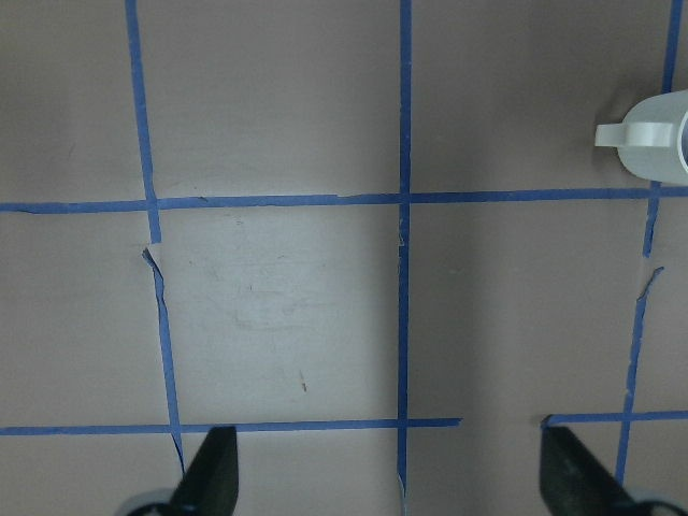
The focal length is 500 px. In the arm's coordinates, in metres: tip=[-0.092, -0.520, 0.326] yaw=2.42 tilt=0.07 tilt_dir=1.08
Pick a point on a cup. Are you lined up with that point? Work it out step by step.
Cup: at (650, 139)
Where the gripper would land: (356, 256)
Gap right in the image ~ 0.227 m
Gap up in the image ~ 0.104 m
Image right, in the arm's axes = (cos(yaw), sin(yaw)) = (cos(2.42), sin(2.42)) = (-0.751, 0.661)
Image up, in the arm's axes = (-sin(yaw), cos(yaw)) = (-0.661, -0.751)
Move = gap right * image right + gap up * image up = 0.227 * (-0.751, 0.661) + 0.104 * (-0.661, -0.751) = (-0.239, 0.072) m
New position = tip + move = (-0.092, -0.520) + (-0.239, 0.072) = (-0.331, -0.448) m
Length of the move = sqrt((-0.239)**2 + 0.072**2) = 0.250 m
Lined up (within 0.02 m)? 0.250 >= 0.02, so no
